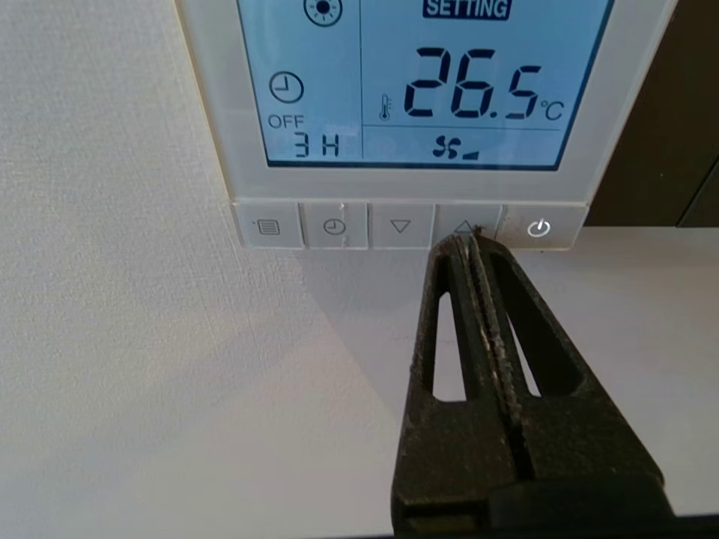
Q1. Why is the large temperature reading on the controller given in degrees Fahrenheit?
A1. It is actually given in degrees Celsius.

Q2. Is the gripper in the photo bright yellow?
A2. No, it's black.

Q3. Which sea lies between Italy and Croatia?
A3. The Adriatic Sea lies between Italy and Croatia.

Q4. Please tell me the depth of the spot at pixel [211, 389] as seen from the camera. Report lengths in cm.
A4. In this image, the depth of the spot at pixel [211, 389] is roughly 20.3 cm.

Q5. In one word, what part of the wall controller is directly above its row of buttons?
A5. Screen

